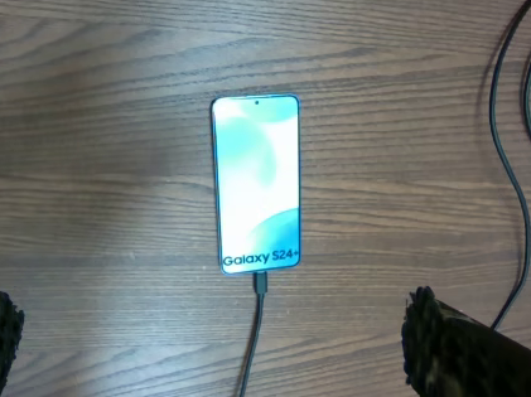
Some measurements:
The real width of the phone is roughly 74 mm.
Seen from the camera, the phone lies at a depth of 345 mm.
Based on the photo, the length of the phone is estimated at 156 mm.
